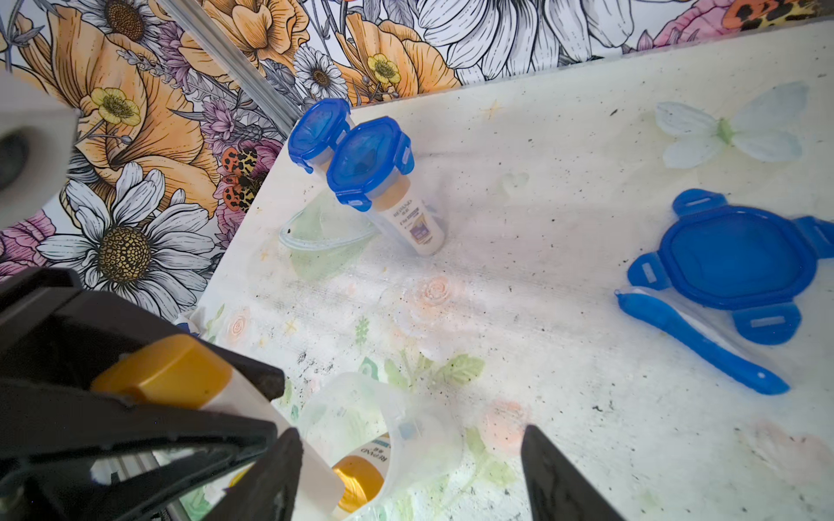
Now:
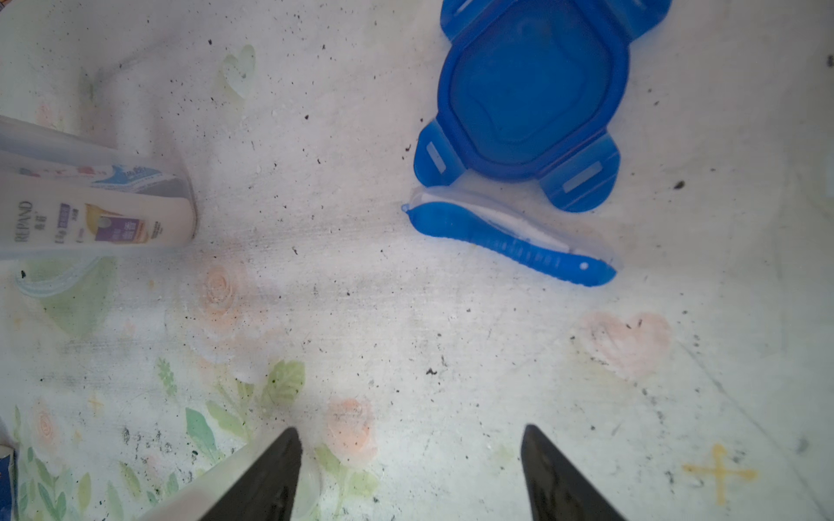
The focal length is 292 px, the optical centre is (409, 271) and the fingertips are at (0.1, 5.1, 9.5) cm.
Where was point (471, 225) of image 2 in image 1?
[670, 319]
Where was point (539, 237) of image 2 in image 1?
[726, 344]
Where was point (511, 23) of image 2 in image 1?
[727, 221]
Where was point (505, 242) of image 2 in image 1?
[694, 339]
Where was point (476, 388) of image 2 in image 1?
[635, 435]
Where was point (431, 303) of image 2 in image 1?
[612, 360]
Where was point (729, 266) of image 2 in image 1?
out of view
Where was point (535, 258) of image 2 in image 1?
[718, 357]
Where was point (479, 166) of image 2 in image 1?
[683, 288]
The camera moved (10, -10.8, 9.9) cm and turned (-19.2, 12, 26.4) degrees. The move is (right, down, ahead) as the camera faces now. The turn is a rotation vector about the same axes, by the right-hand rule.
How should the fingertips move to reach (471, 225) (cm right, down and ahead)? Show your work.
In image 1: (670, 319)
Lens distortion: small, but non-square pixels can throw off triangulation
Depth by eye ≈ 15.4 cm
Right of the camera = (x − centre x) × depth ÷ focal length = (471 − 409) × 15.4 ÷ 292 = 3.3 cm
Down from the camera = (y − centre y) × depth ÷ focal length = (225 − 271) × 15.4 ÷ 292 = -2.4 cm
Offset = (right, down, depth) − fingertips = (3.3, -2.4, 15.4) − (0.1, 5.1, 9.5) = (3.2, -7.5, 5.9) cm
Would closing now pinch that exact spot? no
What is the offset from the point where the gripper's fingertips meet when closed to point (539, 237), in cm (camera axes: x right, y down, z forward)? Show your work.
In image 1: (726, 344)
Lens distortion: small, but non-square pixels can throw off triangulation
Depth by eye ≈ 14.7 cm
Right of the camera = (x − centre x) × depth ÷ focal length = (539 − 409) × 14.7 ÷ 292 = 6.5 cm
Down from the camera = (y − centre y) × depth ÷ focal length = (237 − 271) × 14.7 ÷ 292 = -1.7 cm
Offset = (right, down, depth) − fingertips = (6.5, -1.7, 14.7) − (0.1, 5.1, 9.5) = (6.4, -6.8, 5.2) cm
Would closing now pinch that exact spot? no
